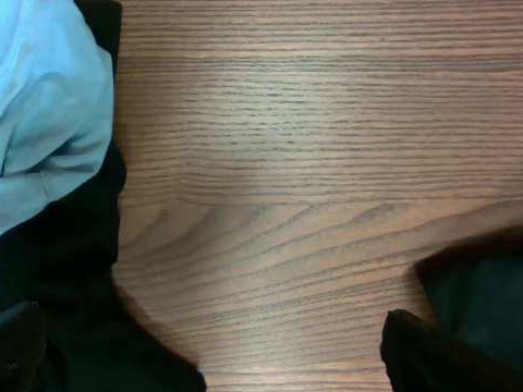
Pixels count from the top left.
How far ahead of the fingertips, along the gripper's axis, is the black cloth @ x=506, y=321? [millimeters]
The black cloth @ x=506, y=321 is 105 mm ahead.

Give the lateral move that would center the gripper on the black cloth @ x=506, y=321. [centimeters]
About 19.6 cm to the right.

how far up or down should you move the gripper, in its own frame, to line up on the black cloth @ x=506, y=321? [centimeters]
Move 10.7 cm down.

